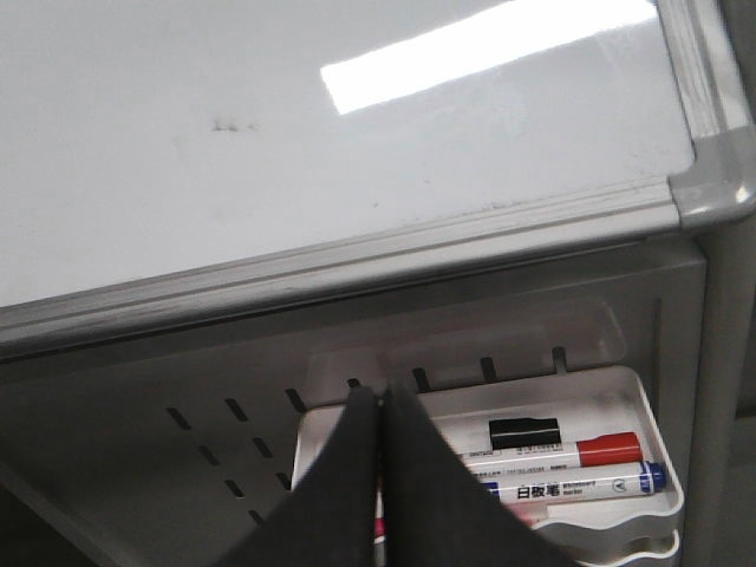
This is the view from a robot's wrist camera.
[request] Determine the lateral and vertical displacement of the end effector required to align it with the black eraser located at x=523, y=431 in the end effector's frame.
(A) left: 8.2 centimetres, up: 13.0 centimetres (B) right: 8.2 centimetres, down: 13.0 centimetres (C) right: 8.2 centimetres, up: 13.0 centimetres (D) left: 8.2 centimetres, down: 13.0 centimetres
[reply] B
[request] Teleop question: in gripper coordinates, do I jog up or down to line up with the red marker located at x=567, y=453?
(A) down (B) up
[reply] A
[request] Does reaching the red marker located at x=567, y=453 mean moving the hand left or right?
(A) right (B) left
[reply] A
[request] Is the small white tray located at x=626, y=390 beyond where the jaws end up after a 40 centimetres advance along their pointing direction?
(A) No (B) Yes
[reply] A
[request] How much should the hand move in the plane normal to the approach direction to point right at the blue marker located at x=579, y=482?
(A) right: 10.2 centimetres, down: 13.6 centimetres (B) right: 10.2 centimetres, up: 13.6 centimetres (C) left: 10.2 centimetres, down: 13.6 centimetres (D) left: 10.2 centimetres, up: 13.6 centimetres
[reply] A
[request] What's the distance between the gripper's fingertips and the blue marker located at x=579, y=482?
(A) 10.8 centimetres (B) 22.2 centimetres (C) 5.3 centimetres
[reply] B
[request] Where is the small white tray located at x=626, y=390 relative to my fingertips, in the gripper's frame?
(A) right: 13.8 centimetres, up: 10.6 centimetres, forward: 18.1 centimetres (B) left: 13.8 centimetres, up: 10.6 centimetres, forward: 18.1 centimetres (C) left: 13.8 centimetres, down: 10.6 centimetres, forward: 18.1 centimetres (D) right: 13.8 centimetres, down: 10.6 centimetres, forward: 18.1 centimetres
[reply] D
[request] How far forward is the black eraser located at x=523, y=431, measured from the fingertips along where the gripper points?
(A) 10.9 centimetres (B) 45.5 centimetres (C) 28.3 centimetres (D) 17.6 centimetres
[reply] D
